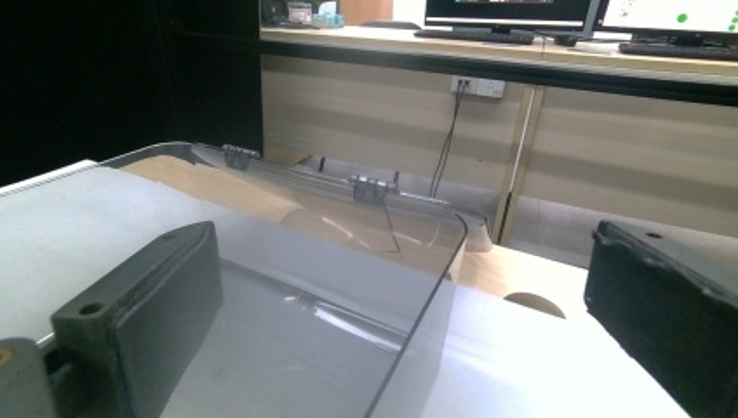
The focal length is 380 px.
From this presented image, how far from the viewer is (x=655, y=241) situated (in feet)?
0.252

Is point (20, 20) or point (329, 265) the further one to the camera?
point (20, 20)

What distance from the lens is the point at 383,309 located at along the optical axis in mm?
270

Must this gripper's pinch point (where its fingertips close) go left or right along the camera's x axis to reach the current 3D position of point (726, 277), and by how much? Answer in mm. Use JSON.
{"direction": "right", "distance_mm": 53}

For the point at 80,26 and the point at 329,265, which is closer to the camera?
the point at 329,265

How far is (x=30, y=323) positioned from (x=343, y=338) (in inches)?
8.30

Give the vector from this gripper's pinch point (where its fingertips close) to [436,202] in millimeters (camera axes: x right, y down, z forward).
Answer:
(29, -12, 97)

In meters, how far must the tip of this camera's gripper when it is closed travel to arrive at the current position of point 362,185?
0.118

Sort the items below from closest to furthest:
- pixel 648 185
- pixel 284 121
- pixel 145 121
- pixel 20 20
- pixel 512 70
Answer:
1. pixel 512 70
2. pixel 20 20
3. pixel 648 185
4. pixel 145 121
5. pixel 284 121

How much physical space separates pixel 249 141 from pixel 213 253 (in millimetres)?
1350

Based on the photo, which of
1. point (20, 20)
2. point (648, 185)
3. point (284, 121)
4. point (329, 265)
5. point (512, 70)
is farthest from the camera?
point (284, 121)

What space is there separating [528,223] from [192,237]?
69.69 inches

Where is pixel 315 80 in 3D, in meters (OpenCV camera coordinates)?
(-0.206, -0.511, 1.504)

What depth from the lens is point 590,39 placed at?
4.407 feet

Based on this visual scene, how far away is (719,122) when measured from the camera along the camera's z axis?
104.7 centimetres

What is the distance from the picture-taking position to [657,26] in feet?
4.047

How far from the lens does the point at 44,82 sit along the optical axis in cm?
104.8

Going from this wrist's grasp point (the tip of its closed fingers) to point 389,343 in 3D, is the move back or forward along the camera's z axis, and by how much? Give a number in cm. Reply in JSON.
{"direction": "forward", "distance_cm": 13.2}

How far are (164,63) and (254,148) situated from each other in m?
0.405

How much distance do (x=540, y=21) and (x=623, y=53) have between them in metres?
0.352

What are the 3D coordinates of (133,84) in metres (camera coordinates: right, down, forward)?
(-0.795, -0.423, 1.271)

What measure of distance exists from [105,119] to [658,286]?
1510 mm

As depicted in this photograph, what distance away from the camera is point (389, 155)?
4.978 feet

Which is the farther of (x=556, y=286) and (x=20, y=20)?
(x=20, y=20)

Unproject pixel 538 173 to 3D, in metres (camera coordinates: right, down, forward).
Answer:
(0.604, -0.127, 1.328)

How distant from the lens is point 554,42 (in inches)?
52.27

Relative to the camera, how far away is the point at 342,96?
149.0 cm
